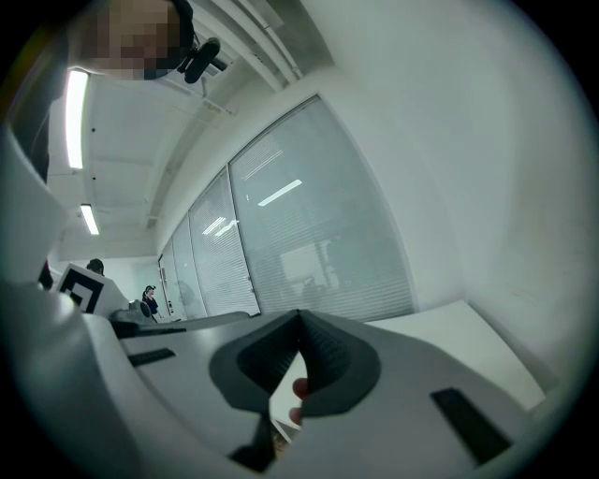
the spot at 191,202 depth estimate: 63.8 inches
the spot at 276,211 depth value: 37.4 inches
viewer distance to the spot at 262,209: 39.8 inches
